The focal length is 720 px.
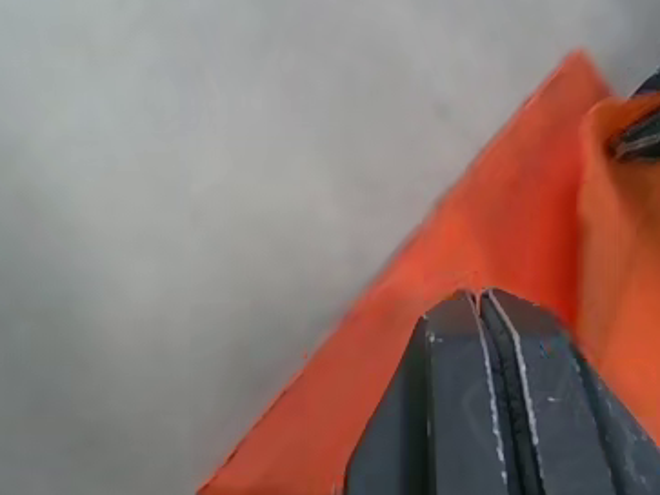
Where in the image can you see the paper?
[640,290]

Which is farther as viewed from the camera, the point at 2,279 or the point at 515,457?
the point at 2,279

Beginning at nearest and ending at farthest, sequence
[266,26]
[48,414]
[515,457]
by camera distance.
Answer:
[515,457]
[48,414]
[266,26]

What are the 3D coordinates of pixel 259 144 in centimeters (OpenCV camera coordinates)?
(-1.2, -1.8, 12.8)

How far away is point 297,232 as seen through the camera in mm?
123

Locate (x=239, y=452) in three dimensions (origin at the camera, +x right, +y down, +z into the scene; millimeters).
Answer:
(-12, 28, 101)

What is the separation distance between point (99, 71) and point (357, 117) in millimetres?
46

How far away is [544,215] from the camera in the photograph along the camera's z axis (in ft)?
0.480

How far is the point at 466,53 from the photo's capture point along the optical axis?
0.160 meters

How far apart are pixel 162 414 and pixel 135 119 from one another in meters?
0.048

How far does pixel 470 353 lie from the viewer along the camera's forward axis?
0.071 meters

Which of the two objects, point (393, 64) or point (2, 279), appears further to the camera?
point (393, 64)

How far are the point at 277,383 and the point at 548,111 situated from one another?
0.094 m

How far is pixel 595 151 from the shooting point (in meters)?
0.157

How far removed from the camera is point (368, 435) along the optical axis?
0.223 ft

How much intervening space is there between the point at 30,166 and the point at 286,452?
0.180 feet

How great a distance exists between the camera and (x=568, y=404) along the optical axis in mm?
65

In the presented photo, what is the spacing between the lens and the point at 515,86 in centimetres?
16.1
